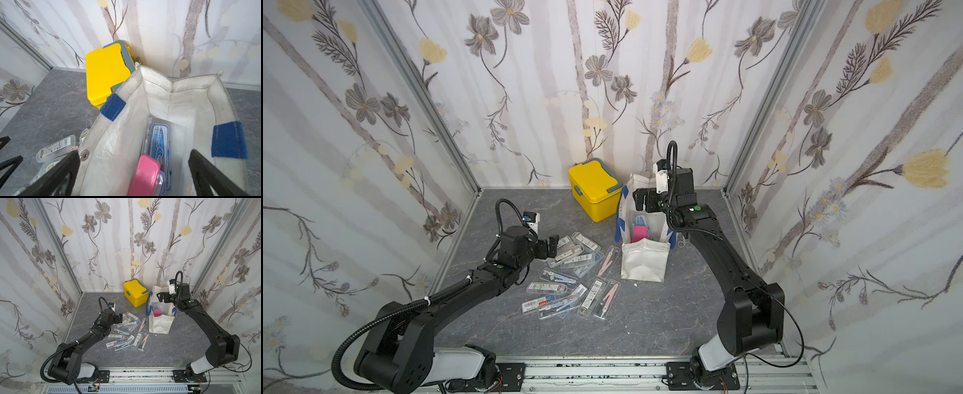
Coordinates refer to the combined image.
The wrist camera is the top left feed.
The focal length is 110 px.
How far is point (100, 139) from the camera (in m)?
0.180
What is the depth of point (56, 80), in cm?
66.1
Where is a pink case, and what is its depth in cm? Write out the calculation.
Pixel: (146, 175)
Edge pixels: (134, 174), (157, 181)
Size in the image = sqrt((157 - 134)**2 + (181 - 174)**2) = 24 px
Actual size ~ 5.2 cm
Distance = focal length * actual size / size in the image = 110 * 5.2 / 24 = 23.8 cm
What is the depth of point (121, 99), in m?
0.195
